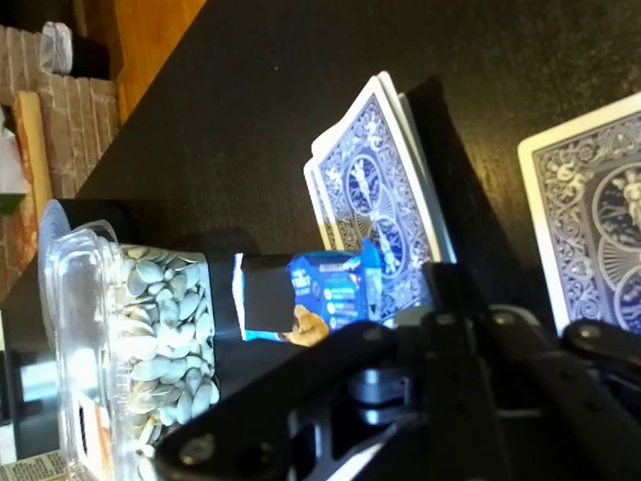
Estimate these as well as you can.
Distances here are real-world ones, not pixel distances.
Euclidean distance pixel (x=570, y=270) to pixel (x=320, y=409): 101 mm
closer one (pixel (x=245, y=24), pixel (x=320, y=409)): pixel (x=320, y=409)
pixel (x=200, y=265) distance from viewpoint: 359 mm
pixel (x=389, y=8) distance to camera: 216 mm
